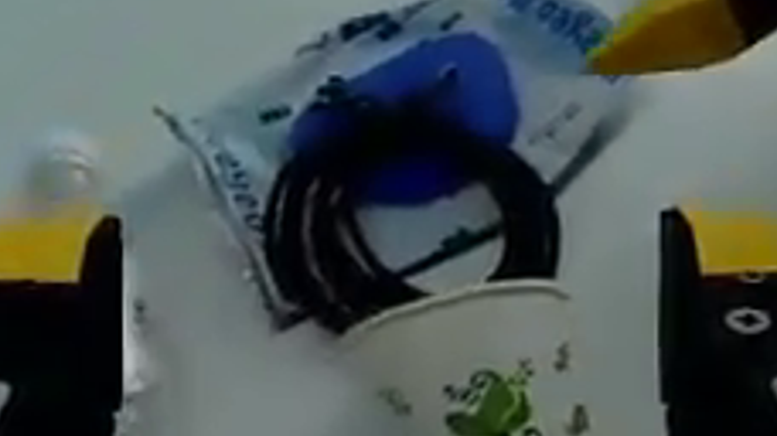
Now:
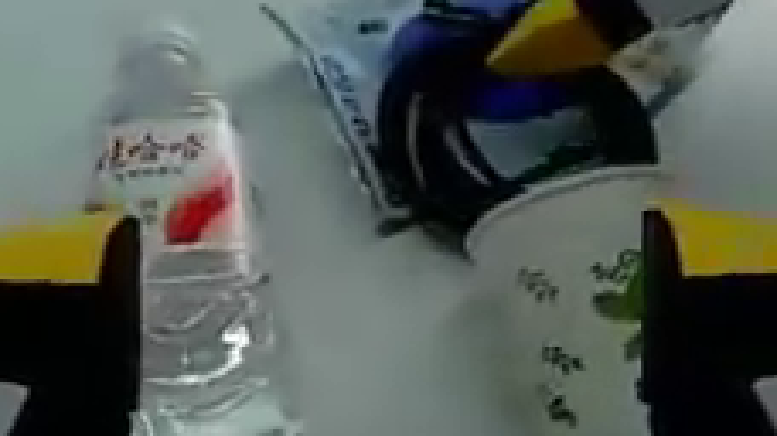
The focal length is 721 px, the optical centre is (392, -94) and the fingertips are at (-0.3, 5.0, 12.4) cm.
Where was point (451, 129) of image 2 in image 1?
[342, 221]
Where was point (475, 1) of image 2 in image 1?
[371, 85]
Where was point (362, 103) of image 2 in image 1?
[258, 198]
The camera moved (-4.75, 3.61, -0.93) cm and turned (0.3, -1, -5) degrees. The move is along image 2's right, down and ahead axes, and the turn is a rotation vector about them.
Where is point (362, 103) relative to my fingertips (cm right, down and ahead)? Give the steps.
Same point in image 1: (258, 198)
Lens distortion: too large to triangulate
Estimated depth ≈ 27.6 cm
Right of the camera ≈ -1.2 cm
Down from the camera ≈ 7.8 cm
Offset = (right, down, depth) - fingertips = (-1.2, 7.8, 27.6) - (-0.3, 5.0, 12.4) = (-0.9, 2.8, 15.2) cm
Between the fingers? no
